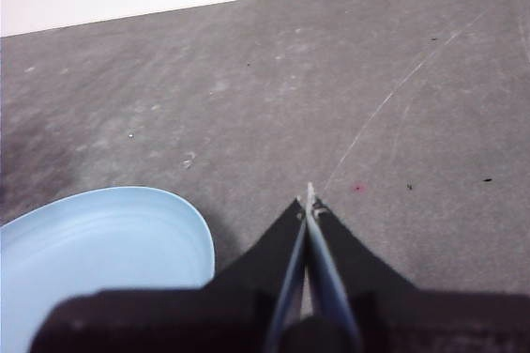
1. Lateral offset direction of the plate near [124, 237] relative to the TCP: left or right?
left
2. Would the hand remain short of the plate following a 30 centimetres forward move along its axis? Yes or no?
No
